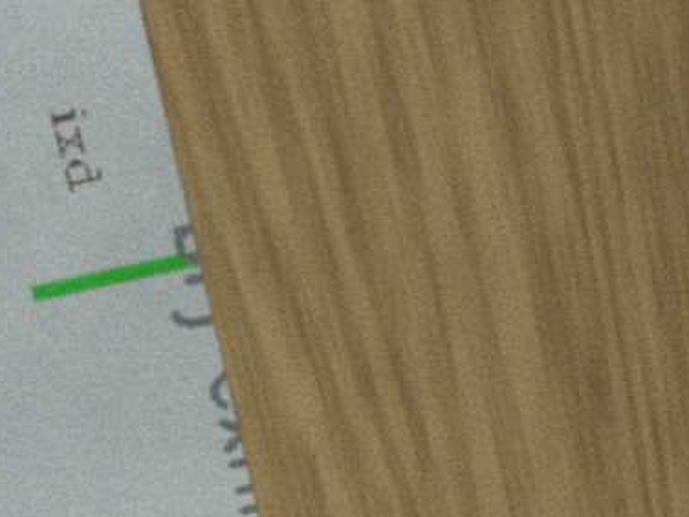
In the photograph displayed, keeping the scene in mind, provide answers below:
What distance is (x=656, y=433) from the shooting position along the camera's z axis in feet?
0.33

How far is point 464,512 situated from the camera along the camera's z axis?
0.322 ft

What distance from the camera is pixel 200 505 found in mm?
94

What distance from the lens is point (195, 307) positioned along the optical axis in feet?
0.30

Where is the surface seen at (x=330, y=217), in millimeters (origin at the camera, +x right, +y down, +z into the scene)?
(-1, -4, 92)

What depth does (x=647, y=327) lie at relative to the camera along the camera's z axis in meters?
0.10

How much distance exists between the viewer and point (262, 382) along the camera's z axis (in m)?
0.09

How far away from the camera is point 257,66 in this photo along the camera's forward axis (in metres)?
0.09

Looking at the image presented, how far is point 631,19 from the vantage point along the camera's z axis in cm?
9.3

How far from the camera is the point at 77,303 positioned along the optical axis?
90mm
